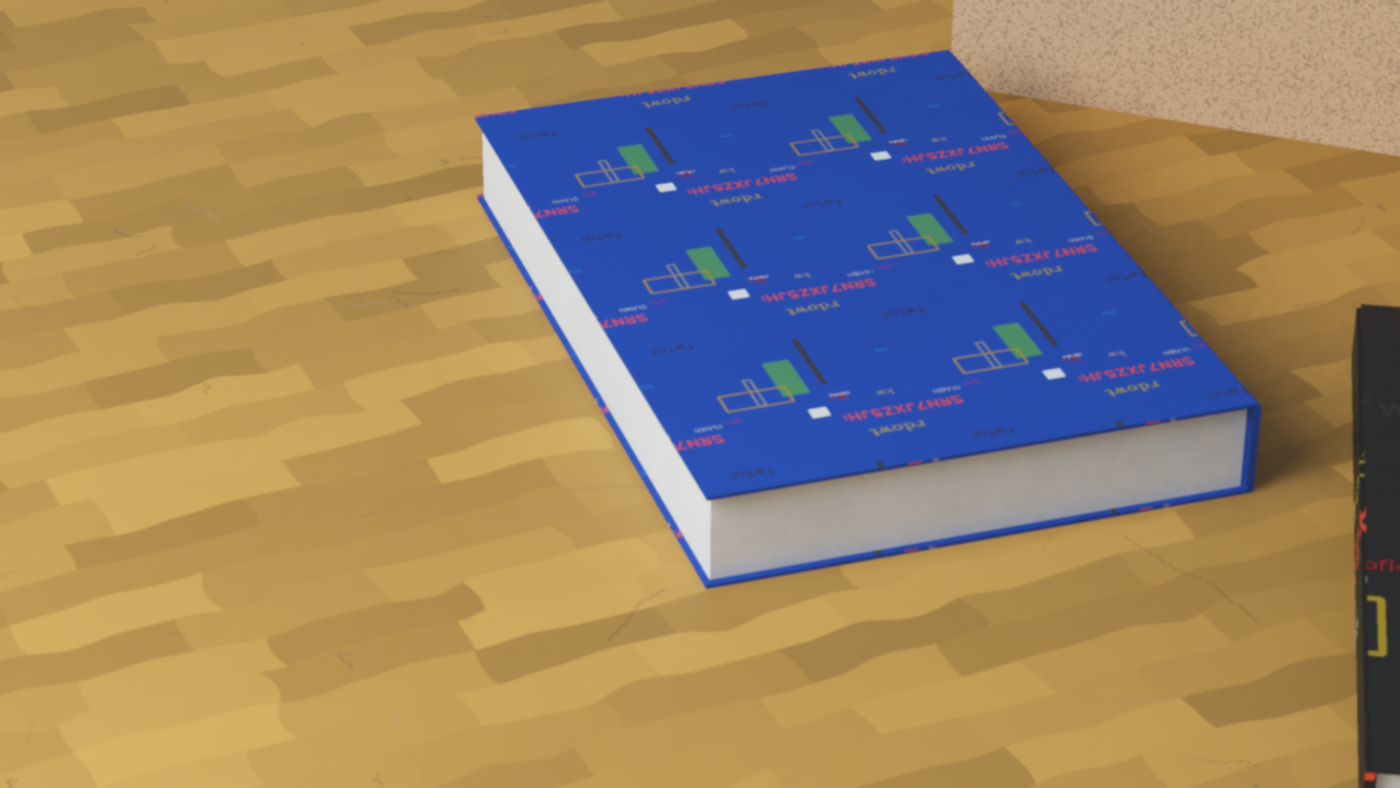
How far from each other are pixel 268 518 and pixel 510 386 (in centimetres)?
7.8

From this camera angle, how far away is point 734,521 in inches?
32.90

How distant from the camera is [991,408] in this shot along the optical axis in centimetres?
86.0

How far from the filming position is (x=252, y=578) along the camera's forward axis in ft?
2.765

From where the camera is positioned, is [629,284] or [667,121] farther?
[667,121]

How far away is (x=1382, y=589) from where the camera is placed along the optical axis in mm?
814

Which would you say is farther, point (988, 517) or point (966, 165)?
point (966, 165)

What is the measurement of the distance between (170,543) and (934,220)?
0.682 ft

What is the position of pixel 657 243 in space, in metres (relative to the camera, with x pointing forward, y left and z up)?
(0.926, 0.010, 0.036)

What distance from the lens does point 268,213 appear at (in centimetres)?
98.9

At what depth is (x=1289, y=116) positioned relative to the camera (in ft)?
3.363

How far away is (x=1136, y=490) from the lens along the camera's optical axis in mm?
867

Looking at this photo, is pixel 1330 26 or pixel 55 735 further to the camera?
pixel 1330 26

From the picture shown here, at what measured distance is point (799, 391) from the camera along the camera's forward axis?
2.842 ft

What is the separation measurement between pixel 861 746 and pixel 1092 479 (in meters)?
0.104

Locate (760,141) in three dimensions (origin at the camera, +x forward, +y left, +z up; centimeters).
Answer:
(97.3, -1.5, 6.4)

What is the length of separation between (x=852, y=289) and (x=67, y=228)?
212 millimetres
